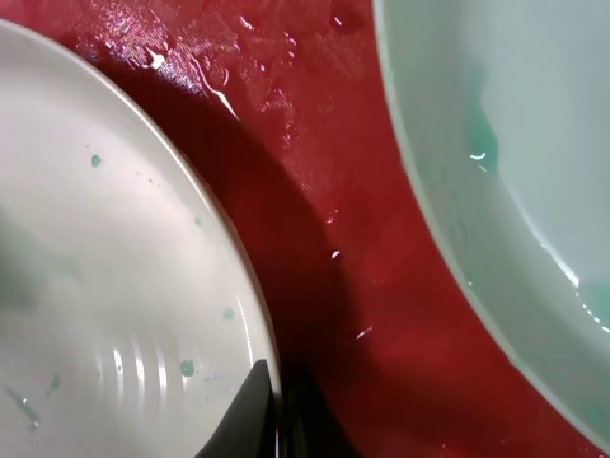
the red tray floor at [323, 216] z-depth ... 9.0 cm.
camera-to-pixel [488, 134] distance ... 7.7 cm.
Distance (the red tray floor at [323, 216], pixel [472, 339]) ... 3.9 cm.
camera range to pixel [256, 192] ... 9.3 cm.
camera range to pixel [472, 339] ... 8.5 cm.
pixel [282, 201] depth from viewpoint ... 9.2 cm.
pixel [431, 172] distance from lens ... 8.2 cm.
